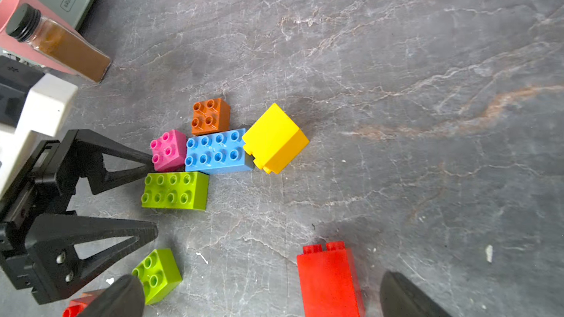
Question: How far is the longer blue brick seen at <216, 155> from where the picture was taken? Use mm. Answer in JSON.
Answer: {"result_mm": 228}

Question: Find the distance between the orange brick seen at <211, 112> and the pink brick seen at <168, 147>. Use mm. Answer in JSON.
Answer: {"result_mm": 55}

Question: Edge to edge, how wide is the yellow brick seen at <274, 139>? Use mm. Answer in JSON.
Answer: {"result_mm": 41}

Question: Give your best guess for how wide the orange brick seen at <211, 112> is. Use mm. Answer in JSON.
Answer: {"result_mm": 36}

